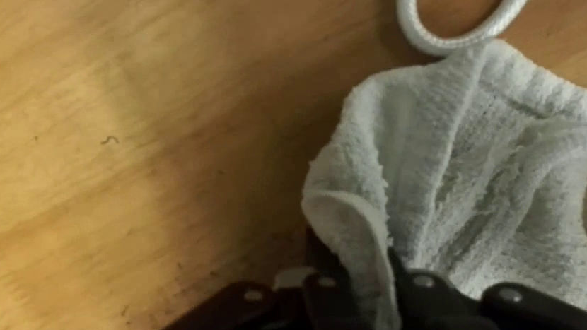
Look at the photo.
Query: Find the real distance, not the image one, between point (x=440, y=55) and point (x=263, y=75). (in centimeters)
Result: Roughly 5.7 centimeters
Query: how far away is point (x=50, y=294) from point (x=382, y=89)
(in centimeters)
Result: Roughly 13.6 centimeters
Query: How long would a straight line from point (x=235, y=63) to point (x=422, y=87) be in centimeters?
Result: Roughly 5.9 centimeters
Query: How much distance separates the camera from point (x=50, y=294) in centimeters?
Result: Roughly 18.1 centimeters
